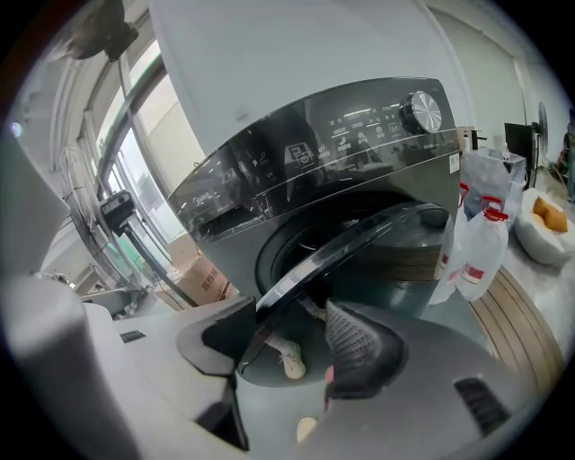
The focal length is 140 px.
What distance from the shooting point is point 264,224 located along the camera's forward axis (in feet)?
0.753

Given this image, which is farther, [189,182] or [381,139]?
[189,182]

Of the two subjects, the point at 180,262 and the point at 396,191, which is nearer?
the point at 396,191

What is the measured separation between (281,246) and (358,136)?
218 mm

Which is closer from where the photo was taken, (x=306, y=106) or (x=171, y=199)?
(x=306, y=106)

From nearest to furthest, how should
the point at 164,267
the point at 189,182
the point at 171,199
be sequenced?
1. the point at 189,182
2. the point at 171,199
3. the point at 164,267

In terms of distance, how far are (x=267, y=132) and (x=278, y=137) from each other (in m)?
0.018

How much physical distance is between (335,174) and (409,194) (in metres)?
0.131

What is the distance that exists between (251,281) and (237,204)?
0.680 feet

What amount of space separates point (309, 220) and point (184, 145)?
5.737 ft

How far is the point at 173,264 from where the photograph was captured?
3.877ft

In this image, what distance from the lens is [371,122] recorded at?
13.5 centimetres

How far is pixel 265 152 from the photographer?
17.0cm

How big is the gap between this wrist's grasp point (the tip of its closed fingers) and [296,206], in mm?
134

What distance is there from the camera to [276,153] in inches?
6.66

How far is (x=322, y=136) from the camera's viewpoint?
0.152 m

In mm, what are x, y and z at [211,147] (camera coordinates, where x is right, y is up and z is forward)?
(-591, 624, 859)

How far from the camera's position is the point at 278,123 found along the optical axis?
15.1cm

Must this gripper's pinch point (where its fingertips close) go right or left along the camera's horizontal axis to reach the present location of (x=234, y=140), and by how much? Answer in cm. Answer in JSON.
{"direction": "left", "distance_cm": 7.1}

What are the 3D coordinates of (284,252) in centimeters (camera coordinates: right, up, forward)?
(-1.0, -4.3, 26.5)

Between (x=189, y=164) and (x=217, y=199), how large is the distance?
1.581 meters

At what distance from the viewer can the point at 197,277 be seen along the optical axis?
40.12 inches

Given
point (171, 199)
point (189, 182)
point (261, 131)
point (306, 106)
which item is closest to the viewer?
point (306, 106)

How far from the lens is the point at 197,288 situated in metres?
0.989

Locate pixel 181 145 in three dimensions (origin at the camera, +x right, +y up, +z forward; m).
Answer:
(-1.206, 0.935, 1.132)

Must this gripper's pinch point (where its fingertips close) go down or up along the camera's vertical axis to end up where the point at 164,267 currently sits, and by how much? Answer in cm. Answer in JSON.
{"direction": "down", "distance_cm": 72.0}

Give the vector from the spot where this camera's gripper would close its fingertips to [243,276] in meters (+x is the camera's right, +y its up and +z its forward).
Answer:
(-0.109, -0.063, 0.214)
